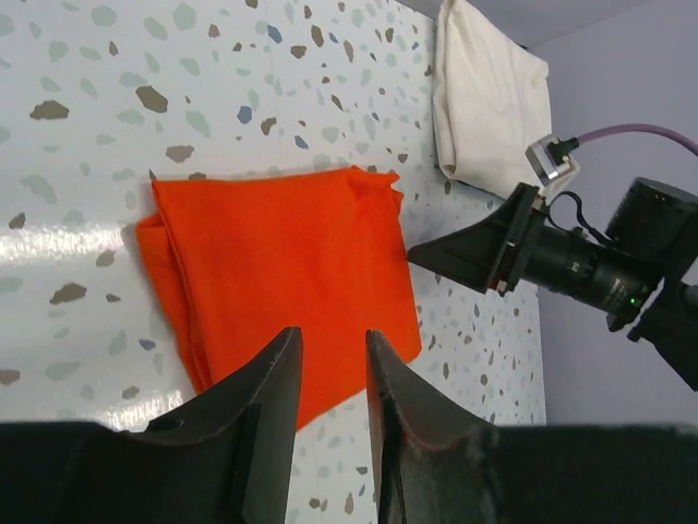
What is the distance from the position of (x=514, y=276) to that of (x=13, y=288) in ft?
1.18

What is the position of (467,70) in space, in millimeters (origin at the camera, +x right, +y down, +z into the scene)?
(134, -234, 507)

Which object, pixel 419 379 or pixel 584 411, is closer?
pixel 419 379

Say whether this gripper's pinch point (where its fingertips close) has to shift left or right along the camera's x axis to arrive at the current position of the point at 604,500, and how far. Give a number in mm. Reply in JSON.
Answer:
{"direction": "right", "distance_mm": 26}

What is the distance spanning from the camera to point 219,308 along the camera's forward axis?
30.0 cm

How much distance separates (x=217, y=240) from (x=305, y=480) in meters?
0.22

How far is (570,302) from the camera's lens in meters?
0.73

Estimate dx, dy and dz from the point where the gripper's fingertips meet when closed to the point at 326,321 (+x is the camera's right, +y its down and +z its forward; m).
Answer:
(-0.017, 0.024, 0.222)

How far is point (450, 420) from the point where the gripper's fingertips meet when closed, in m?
0.08

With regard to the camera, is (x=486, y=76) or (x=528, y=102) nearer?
(x=486, y=76)

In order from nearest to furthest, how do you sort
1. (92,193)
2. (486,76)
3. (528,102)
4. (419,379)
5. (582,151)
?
(419,379) < (92,193) < (486,76) < (528,102) < (582,151)

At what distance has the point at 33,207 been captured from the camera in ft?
0.78

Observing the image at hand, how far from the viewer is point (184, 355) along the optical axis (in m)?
0.29

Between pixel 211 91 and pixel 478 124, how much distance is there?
32.0 centimetres

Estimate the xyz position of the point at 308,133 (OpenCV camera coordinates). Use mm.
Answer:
(-43, -118, 380)

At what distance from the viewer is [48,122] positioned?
0.804 ft

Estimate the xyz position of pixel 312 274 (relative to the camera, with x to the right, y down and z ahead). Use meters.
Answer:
(-0.037, 0.008, 0.359)

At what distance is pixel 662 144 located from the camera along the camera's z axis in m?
0.62

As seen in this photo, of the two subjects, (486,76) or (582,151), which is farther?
(582,151)

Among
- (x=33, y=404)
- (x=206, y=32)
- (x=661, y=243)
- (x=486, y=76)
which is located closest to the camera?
(x=33, y=404)

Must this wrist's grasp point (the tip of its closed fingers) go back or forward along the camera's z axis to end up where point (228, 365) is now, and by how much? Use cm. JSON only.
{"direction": "forward", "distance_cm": 15.4}

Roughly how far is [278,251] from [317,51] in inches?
7.72

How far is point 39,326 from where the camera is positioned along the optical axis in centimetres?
24.0

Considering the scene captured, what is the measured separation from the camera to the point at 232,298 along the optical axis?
307 mm

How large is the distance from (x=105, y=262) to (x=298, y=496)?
0.25 meters

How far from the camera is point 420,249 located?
39.7 cm

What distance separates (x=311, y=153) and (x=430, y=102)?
208mm
